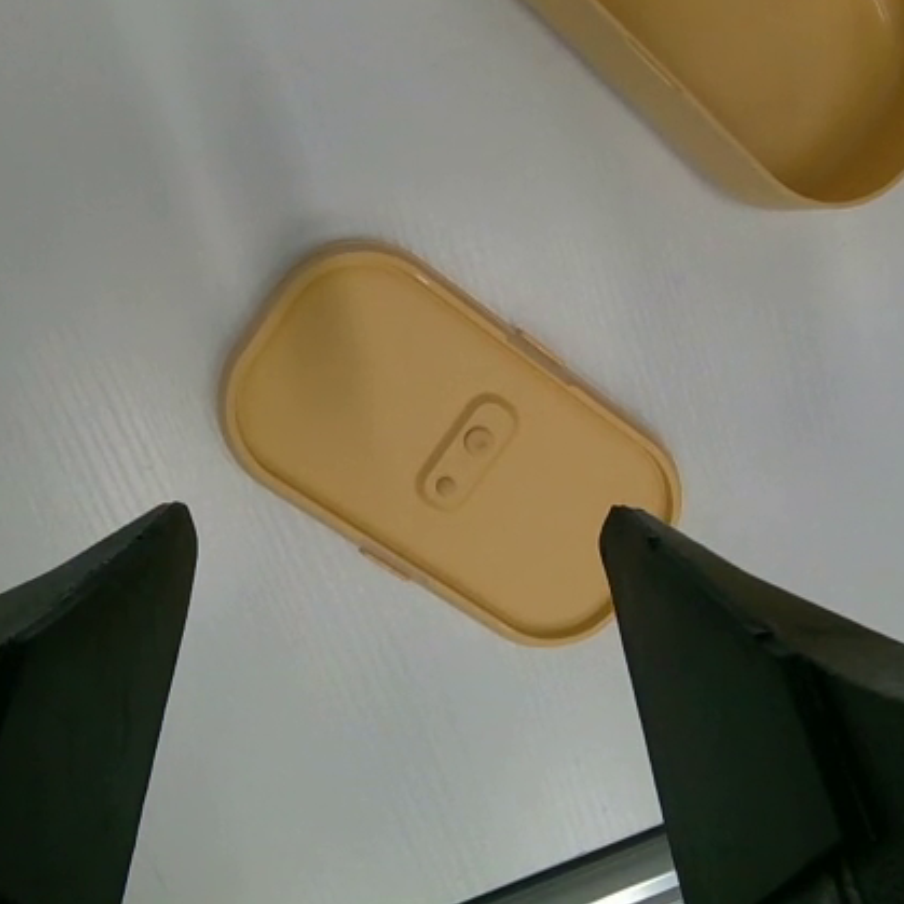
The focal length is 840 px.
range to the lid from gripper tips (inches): 6.7
